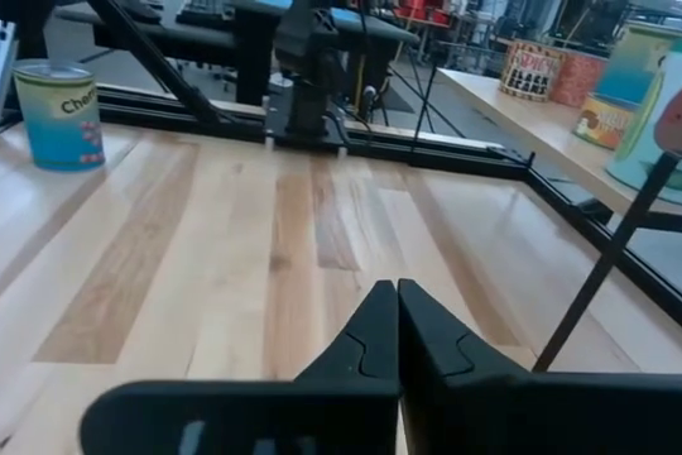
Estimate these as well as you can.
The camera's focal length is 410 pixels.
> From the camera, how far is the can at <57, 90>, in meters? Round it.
It's about 0.38 m away.
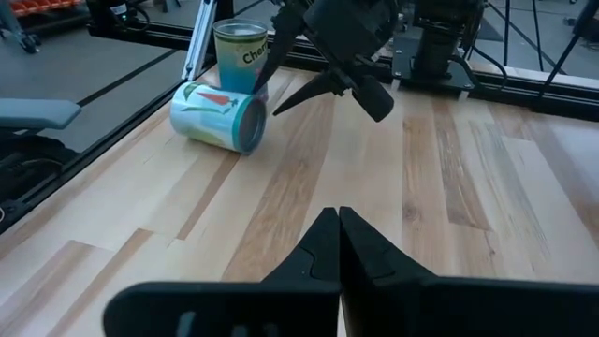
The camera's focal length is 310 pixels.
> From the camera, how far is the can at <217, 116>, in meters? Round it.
It's about 0.31 m away.
